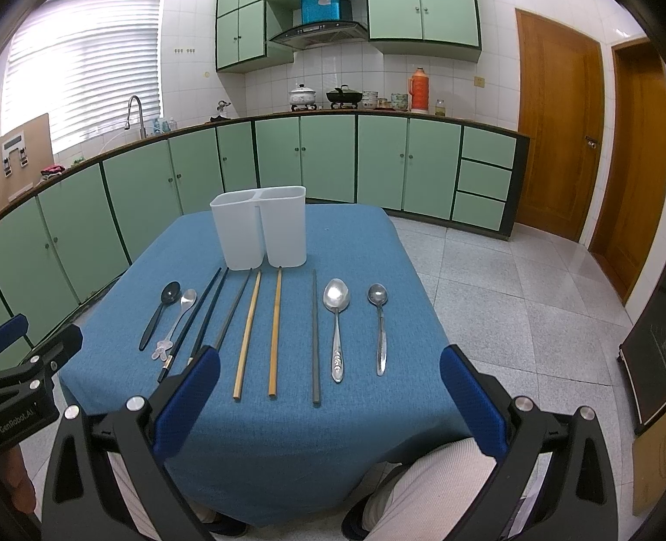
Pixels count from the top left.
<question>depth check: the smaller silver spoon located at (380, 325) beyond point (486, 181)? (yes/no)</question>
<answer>no</answer>
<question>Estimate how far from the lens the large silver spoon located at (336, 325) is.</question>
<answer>323 millimeters</answer>
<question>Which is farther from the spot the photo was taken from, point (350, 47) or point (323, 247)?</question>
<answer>point (350, 47)</answer>
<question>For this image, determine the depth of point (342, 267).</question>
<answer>437 millimeters</answer>
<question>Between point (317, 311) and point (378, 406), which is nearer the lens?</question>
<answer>point (378, 406)</answer>
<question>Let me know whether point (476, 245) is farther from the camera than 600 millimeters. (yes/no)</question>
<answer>yes</answer>
